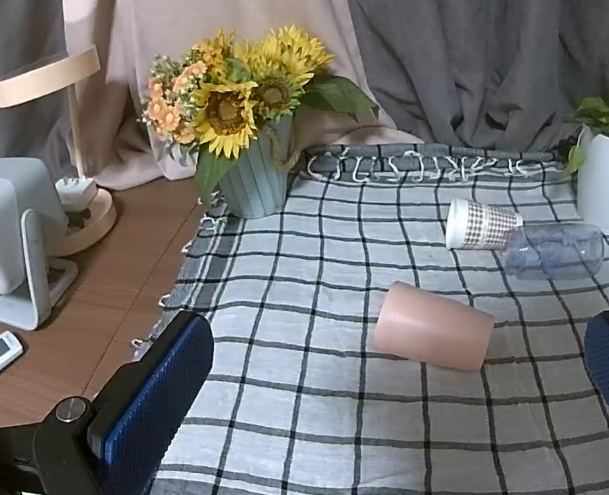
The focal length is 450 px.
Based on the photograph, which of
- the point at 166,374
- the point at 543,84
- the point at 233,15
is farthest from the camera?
the point at 233,15

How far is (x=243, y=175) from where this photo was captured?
0.64 m

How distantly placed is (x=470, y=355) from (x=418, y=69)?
0.46 m

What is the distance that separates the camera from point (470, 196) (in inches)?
26.74

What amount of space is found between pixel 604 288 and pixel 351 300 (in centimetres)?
31.4

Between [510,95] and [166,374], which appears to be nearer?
[166,374]

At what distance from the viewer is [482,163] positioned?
709 millimetres

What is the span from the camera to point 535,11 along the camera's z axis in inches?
20.01

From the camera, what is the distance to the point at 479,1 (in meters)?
0.56

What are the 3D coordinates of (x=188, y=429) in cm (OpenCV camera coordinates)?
(-11.4, 17.2, 39.4)

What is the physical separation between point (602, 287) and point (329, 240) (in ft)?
1.20

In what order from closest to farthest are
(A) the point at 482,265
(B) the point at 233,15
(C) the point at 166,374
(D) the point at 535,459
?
1. (C) the point at 166,374
2. (D) the point at 535,459
3. (A) the point at 482,265
4. (B) the point at 233,15

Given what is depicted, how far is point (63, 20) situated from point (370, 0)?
566 millimetres

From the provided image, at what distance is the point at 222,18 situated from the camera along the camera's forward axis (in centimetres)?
63.6

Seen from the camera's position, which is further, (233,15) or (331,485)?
(233,15)

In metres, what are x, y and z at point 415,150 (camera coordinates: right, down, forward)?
(0.185, -0.163, 0.733)

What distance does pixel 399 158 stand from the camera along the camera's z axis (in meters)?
0.73

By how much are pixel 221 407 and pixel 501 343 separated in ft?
0.95

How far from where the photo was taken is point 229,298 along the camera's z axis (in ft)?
1.77

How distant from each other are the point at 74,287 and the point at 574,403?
62.8 cm

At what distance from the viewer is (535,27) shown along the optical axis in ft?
1.72

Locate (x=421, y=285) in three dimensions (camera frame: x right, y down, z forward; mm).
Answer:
(138, 47, 529)

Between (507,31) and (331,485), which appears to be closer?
(331,485)
